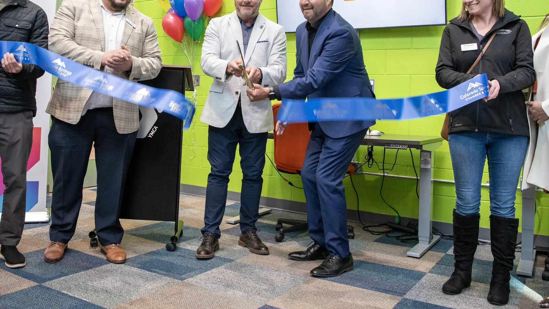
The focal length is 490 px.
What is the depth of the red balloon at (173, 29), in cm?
472.3
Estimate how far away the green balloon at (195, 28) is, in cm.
469.5
